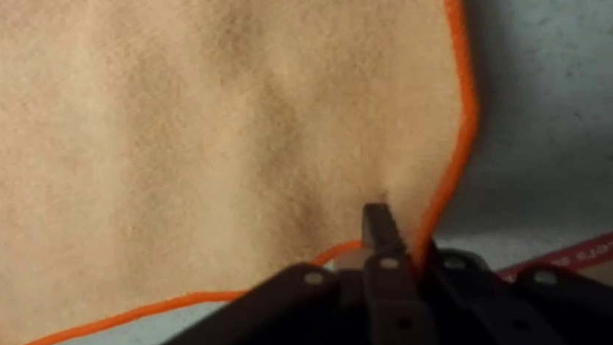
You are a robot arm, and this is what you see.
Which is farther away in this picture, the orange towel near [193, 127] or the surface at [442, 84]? the orange towel near [193, 127]
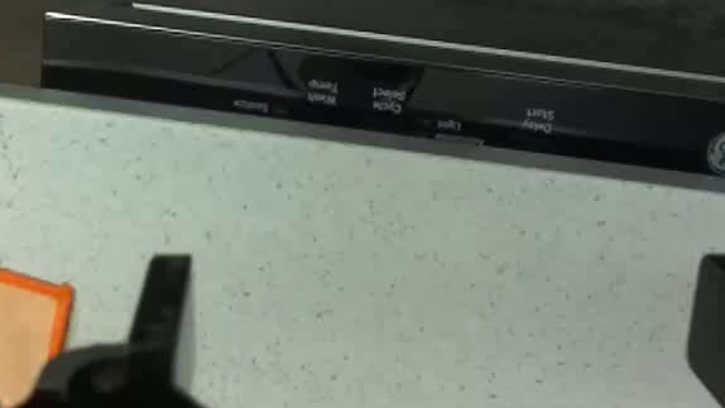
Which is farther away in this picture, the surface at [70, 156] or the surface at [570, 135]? the surface at [570, 135]
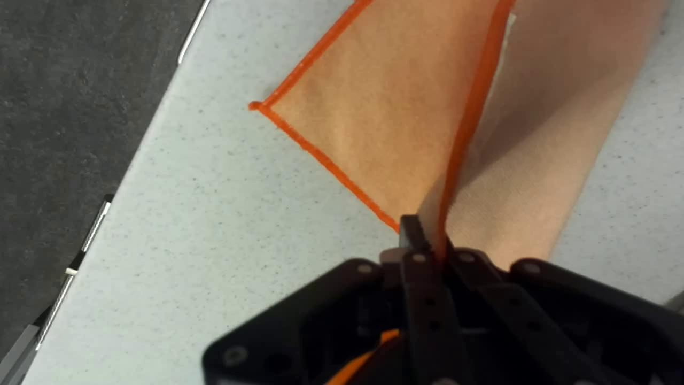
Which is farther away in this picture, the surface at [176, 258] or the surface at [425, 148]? the surface at [176, 258]
